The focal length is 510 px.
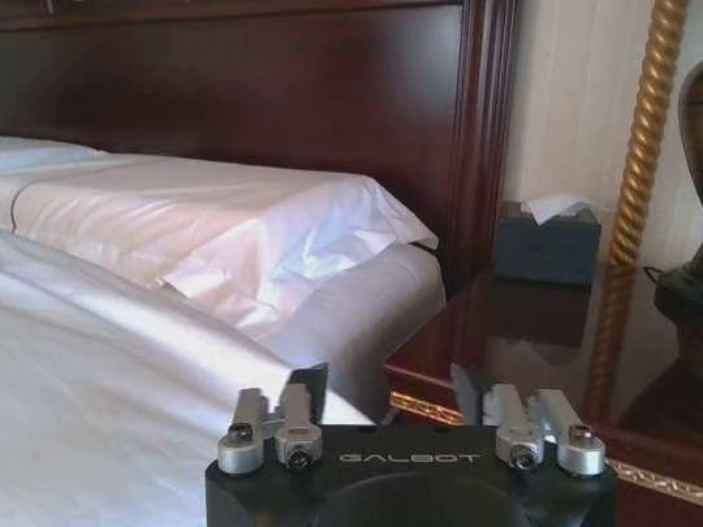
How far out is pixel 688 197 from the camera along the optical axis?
2.495ft

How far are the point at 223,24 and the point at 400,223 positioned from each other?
1.944ft

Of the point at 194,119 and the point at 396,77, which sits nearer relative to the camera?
the point at 396,77

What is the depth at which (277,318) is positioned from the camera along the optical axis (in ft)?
1.829

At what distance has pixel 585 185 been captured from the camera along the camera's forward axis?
0.833 m

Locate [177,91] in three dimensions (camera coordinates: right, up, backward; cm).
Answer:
(-39.9, 39.6, -118.1)

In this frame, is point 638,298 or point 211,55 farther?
point 211,55

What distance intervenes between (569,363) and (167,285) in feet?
1.504

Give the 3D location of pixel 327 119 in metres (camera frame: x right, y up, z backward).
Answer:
(-0.047, 0.284, -1.004)

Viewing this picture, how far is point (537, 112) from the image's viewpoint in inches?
33.16

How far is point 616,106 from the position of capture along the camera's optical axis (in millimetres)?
779

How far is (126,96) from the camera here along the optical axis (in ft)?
4.163

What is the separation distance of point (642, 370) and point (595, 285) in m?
0.200

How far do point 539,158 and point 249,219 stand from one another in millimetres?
521

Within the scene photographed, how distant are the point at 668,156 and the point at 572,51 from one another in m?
0.222

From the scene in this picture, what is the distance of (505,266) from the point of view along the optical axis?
0.637 m

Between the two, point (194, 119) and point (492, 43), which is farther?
point (194, 119)

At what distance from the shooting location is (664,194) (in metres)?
0.772

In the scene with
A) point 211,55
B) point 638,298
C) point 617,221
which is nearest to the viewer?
point 638,298

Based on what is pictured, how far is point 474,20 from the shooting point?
79.7 centimetres

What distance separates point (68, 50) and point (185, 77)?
0.418m

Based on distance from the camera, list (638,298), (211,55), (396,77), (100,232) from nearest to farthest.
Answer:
1. (638,298)
2. (100,232)
3. (396,77)
4. (211,55)

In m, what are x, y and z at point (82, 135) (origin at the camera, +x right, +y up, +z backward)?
(-0.729, 0.346, -1.396)
